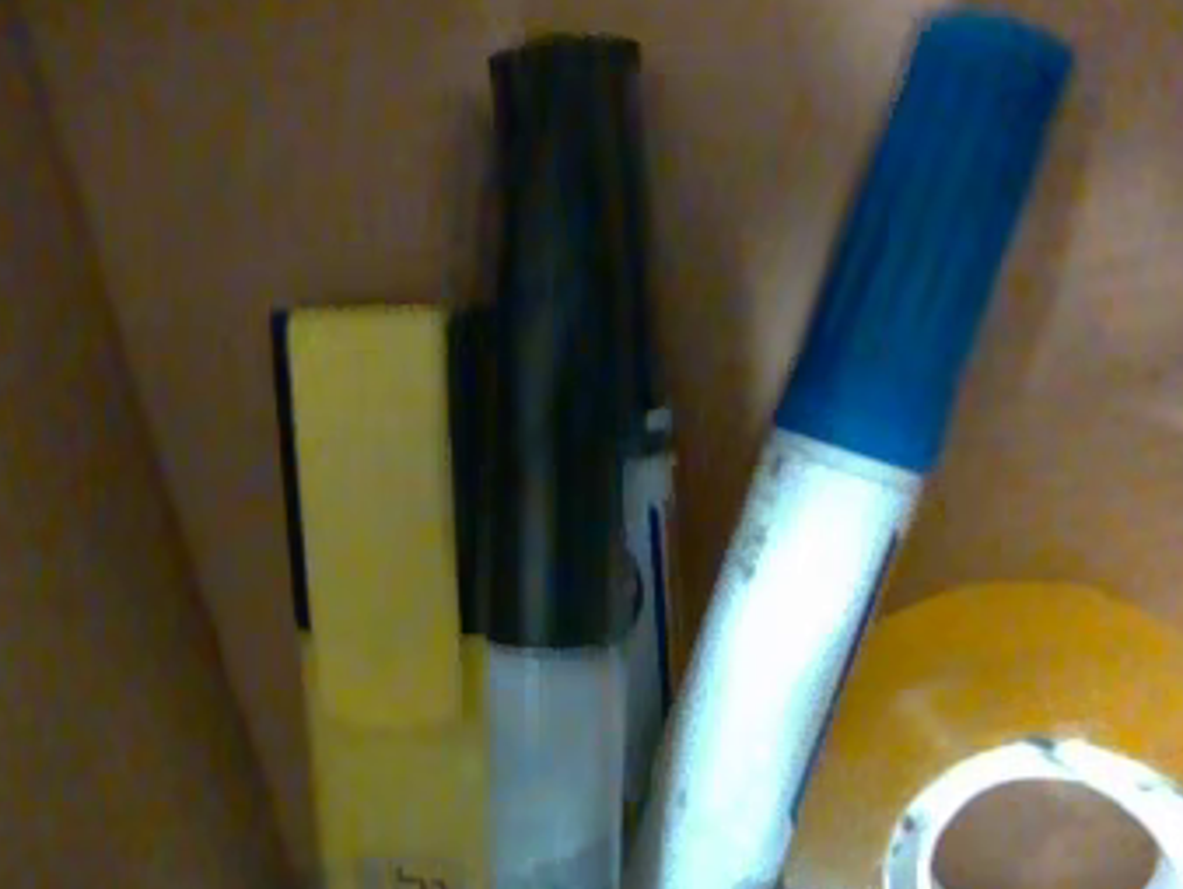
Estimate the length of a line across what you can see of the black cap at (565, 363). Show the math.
Real size ≈ 5.4 cm
Endpoints: (558, 646), (575, 38)
Apparent size = √((575 - 558)² + (646 - 38)²) = 608 px
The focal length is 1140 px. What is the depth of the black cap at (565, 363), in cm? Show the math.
Depth = focal length × real size / apparent size = 1140 × 5.4 / 608 = 10.1 cm
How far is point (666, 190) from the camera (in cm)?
11.7
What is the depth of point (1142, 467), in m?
0.119
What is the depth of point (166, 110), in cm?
12.2
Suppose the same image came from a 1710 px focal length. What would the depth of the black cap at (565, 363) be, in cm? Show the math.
Depth = focal length × real size / apparent size = 1710 × 5.4 / 608 = 15.2 cm
